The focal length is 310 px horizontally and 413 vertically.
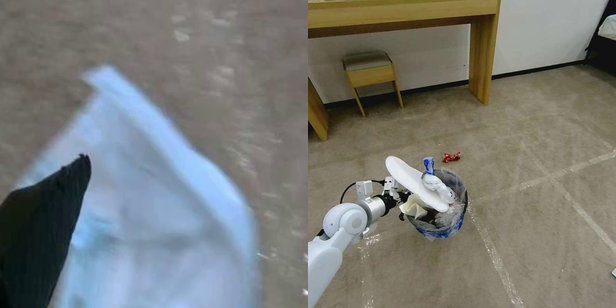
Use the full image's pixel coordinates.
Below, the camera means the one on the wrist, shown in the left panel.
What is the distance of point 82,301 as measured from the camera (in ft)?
0.560

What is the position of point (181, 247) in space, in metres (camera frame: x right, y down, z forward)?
(0.016, 0.041, 0.178)

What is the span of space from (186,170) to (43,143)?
0.074 m

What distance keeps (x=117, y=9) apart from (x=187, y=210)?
89 mm

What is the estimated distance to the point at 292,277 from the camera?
0.197m

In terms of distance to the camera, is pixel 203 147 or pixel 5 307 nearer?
pixel 5 307

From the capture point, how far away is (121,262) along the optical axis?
175 millimetres

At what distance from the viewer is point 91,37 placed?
0.167 m

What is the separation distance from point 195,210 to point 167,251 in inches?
0.98

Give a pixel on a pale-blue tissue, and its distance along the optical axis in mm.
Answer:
(161, 225), 174 mm

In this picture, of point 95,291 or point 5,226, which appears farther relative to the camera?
point 95,291

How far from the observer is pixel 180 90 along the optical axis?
176 millimetres

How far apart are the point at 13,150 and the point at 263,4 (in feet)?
0.499

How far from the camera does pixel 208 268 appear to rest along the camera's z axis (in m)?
0.179

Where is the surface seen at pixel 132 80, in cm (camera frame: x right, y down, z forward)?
(-1.1, -2.9, 17.1)

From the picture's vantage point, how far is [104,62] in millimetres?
168

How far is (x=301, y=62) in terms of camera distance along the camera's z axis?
0.626 ft
